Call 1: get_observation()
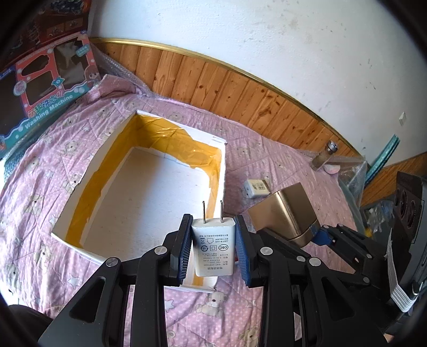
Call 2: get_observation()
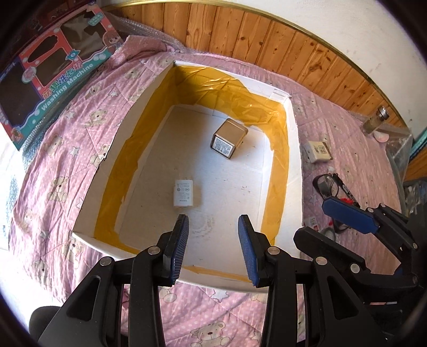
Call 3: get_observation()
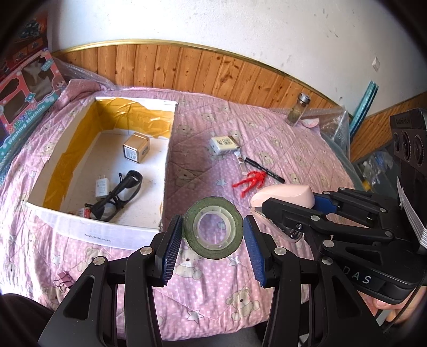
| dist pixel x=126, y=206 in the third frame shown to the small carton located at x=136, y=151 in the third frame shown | 12.3 cm |
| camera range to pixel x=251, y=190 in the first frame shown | 44.5 cm |
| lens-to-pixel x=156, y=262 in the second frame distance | 7.0 cm |
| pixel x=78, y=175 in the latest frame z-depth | 29.0 cm |
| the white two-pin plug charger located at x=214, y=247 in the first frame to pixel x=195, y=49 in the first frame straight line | 65.1 cm |
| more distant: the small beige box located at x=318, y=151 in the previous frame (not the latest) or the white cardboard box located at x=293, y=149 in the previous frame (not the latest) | the small beige box |
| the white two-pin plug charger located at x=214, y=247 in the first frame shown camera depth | 10.9 cm |
